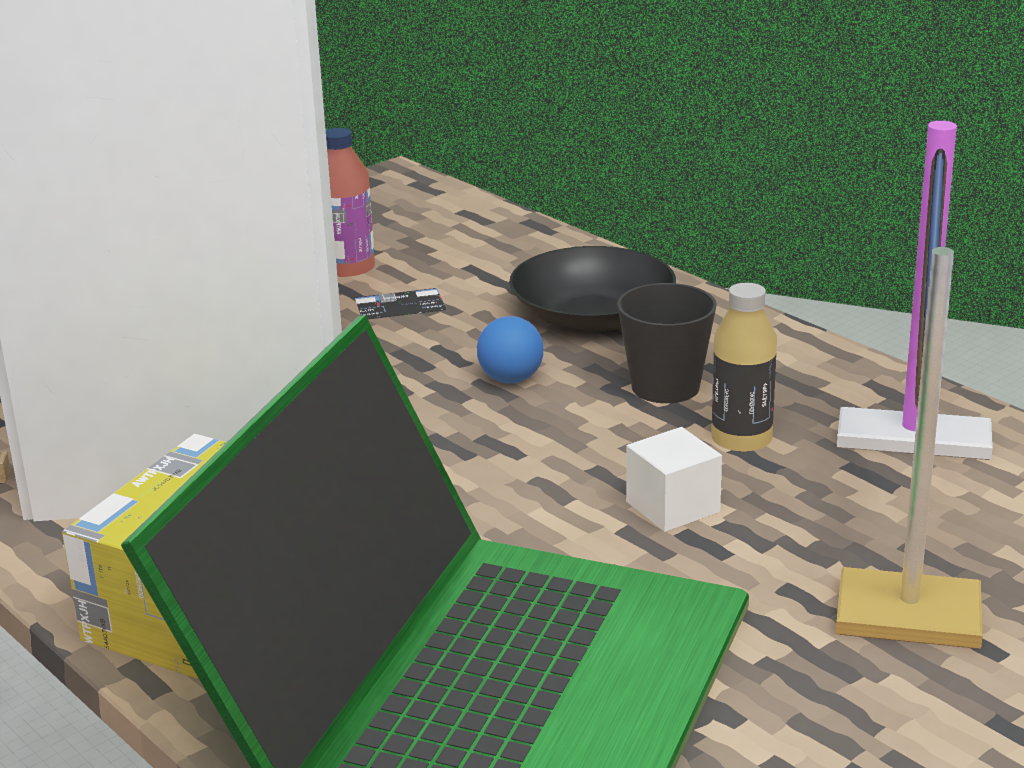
Which of the spot at pixel column 669, row 624 and the ball at pixel column 510, row 349 is the camera farther from? Answer in a sentence. Answer: Of the pair the spot at pixel column 669, row 624 and the ball at pixel column 510, row 349, the one farther out is the ball at pixel column 510, row 349.
camera to the cup at pixel column 666, row 348 distance pls
No need to be exact. Answer in a sentence. Answer: The camera is separated from the cup at pixel column 666, row 348 by 1.6 m.
What's the distance from my viewpoint to the card at pixel column 400, row 303? No need to be exact. Answer in a sentence. Answer: The estimated depth of the card at pixel column 400, row 303 from the camera is 1.8 m.
Kindly provide the distance between the card at pixel column 400, row 303 and the cup at pixel column 666, row 348. No need to be exact. Answer in a sentence. Answer: In the real scene, the card at pixel column 400, row 303 and the cup at pixel column 666, row 348 are separated by 0.3 m, point to point.
